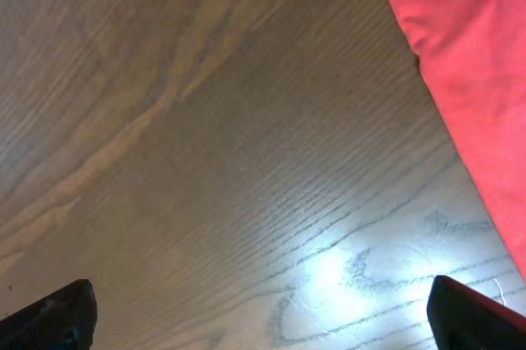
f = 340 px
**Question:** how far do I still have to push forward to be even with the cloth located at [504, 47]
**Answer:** Approx. 14.5 cm.

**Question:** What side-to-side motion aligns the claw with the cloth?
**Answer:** 14.6 cm right.

